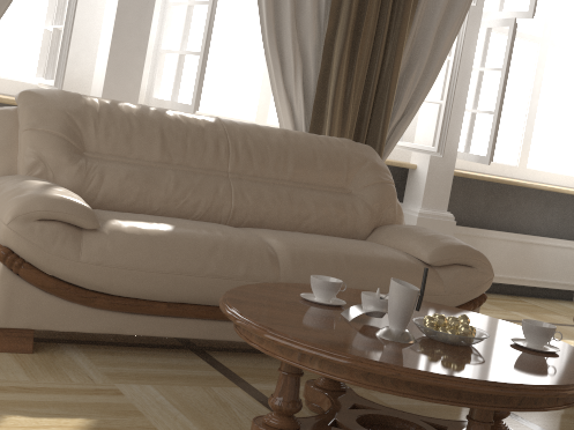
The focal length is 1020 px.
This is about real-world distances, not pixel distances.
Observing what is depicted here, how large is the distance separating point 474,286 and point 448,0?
6.68 feet

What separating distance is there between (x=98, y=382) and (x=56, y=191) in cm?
69

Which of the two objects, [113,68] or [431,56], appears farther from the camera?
[431,56]

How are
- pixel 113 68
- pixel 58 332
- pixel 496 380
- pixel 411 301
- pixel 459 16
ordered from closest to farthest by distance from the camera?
pixel 496 380 < pixel 411 301 < pixel 58 332 < pixel 113 68 < pixel 459 16

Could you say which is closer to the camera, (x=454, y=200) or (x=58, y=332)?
(x=58, y=332)

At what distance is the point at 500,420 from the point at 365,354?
88 cm

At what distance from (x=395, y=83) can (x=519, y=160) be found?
202 cm

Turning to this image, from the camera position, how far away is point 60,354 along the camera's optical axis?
11.9ft

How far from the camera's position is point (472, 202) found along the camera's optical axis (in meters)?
6.96

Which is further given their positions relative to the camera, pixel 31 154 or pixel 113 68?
pixel 113 68

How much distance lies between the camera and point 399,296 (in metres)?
2.88

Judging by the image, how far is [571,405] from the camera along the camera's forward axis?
9.26ft

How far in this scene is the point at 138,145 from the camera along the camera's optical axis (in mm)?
4246

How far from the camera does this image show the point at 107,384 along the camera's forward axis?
11.1 feet

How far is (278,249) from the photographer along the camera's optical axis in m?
3.99

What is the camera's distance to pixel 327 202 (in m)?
4.60

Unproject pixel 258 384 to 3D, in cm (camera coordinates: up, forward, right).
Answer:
(-60, 369, -10)

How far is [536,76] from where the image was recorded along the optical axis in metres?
7.18

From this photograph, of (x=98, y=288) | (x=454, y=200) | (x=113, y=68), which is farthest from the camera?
(x=454, y=200)

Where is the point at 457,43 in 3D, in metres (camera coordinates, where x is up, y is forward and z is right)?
(1.02, 6.04, 1.02)

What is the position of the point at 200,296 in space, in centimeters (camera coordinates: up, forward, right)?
(-30, 379, -32)

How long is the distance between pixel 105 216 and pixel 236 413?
3.07ft

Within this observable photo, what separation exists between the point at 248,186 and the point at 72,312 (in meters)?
1.11
